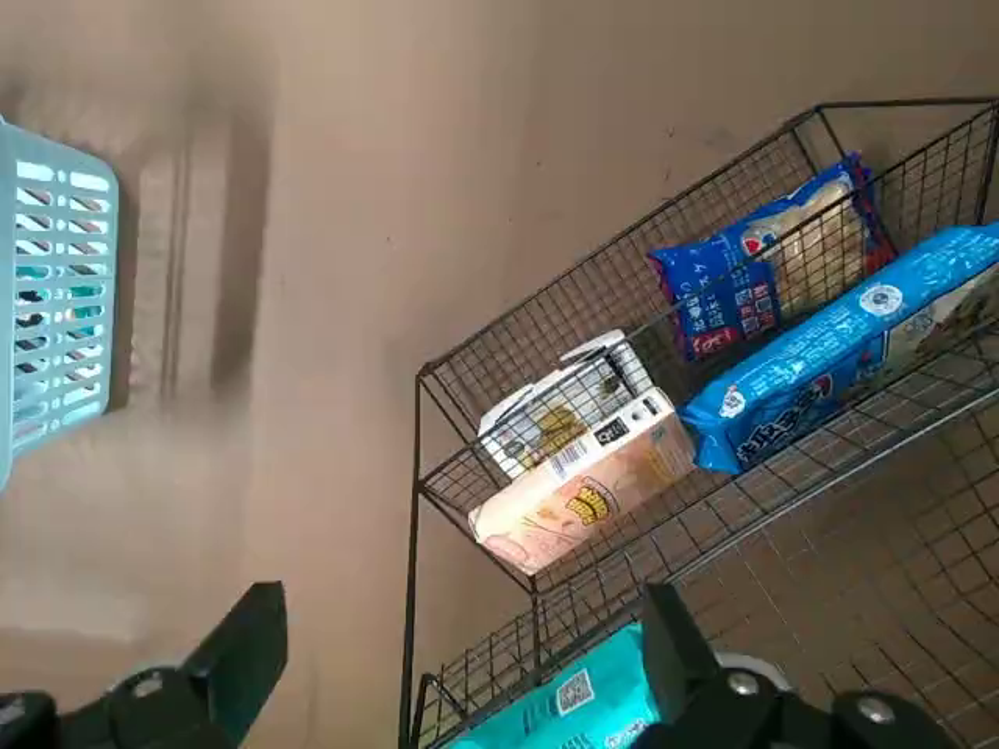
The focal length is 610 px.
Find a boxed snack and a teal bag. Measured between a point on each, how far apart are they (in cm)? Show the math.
Boxed snack: at (584, 454), depth ≈ 39.1 cm
Teal bag: at (562, 702), depth ≈ 23.1 cm
Offset in the image plane ≈ 8.1 cm
Depth offset = 39.1 - 23.1 = 16.0 cm
Straight-line distance = sqrt(offset in the image plane^2 + depth offset^2) = sqrt(8.1^2 + 16.0^2) = 17.9 cm
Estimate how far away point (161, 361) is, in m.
0.599
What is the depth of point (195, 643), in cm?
65.5
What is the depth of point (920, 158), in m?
0.531
